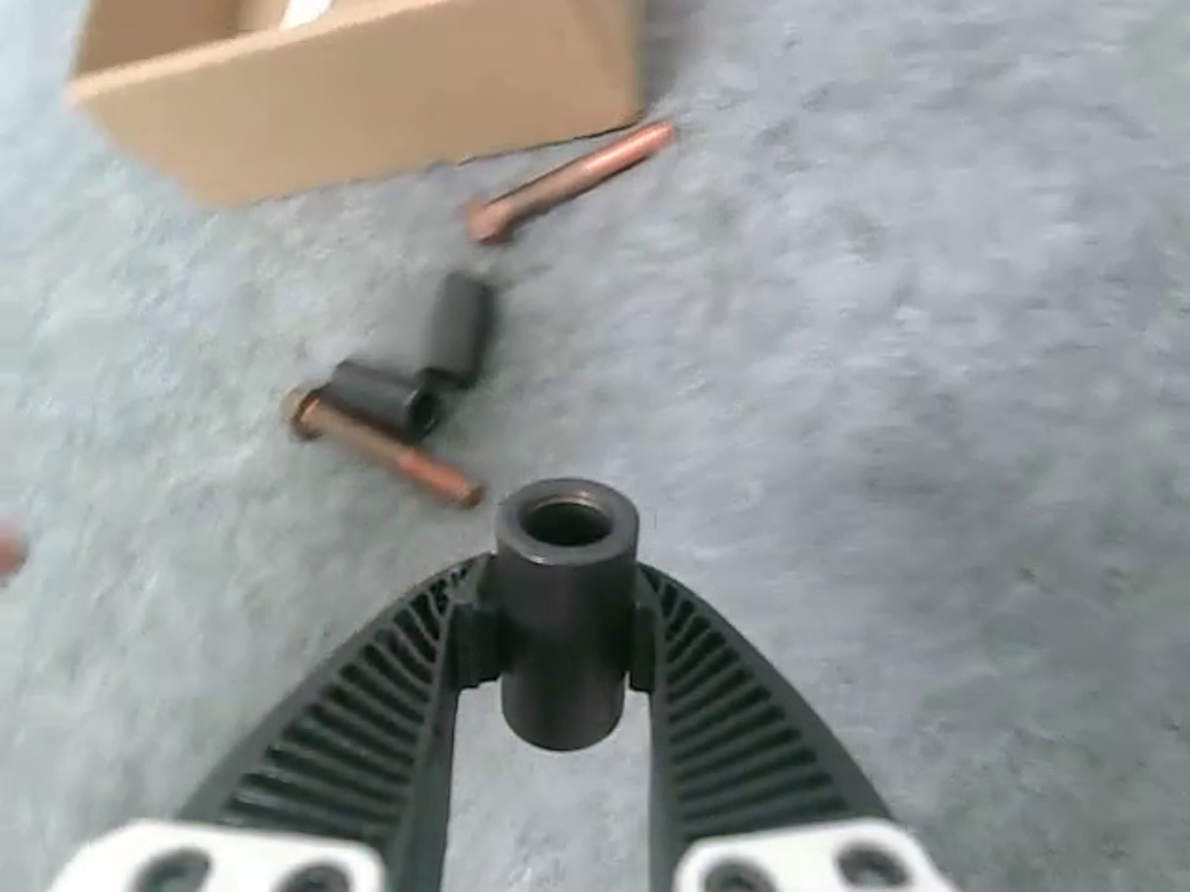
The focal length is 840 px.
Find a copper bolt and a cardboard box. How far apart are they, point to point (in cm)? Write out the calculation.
Copper bolt: at (493, 218), depth ≈ 27.6 cm
Cardboard box: at (237, 103), depth ≈ 28.0 cm
Difference across the image ≈ 9.3 cm
Depth difference = 28.0 - 27.6 = 0.4 cm
Total distance = √(difference across the image² + depth difference²) = √(9.3² + 0.4²) = 9.3 cm
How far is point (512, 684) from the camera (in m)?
0.124
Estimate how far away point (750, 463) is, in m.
0.236
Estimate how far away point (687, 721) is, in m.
0.096
